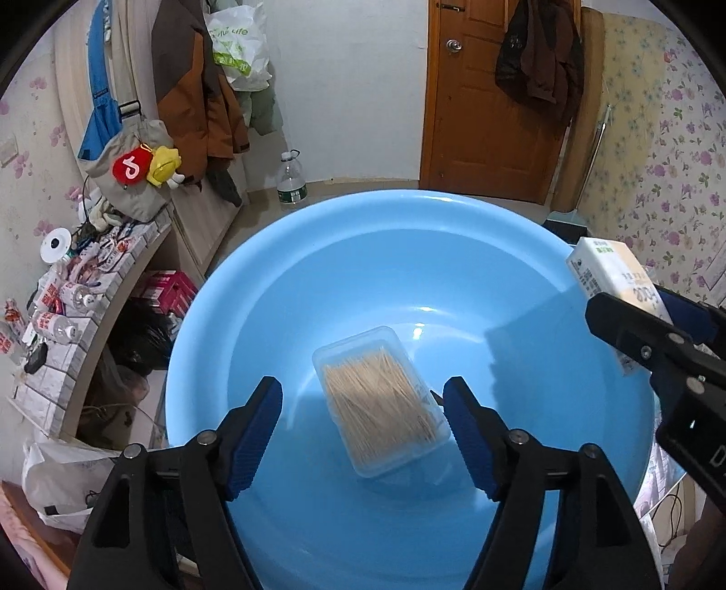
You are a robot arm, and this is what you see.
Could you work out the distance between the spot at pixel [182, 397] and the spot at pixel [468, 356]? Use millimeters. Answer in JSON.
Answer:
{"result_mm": 194}
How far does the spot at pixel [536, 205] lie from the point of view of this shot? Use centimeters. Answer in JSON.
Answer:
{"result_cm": 148.9}
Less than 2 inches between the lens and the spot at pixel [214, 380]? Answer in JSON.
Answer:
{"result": false}
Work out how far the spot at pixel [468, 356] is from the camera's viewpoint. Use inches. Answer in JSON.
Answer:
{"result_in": 8.1}
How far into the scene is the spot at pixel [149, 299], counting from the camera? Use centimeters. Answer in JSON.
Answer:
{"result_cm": 71.8}
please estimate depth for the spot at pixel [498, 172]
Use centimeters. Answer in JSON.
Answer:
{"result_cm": 136.5}
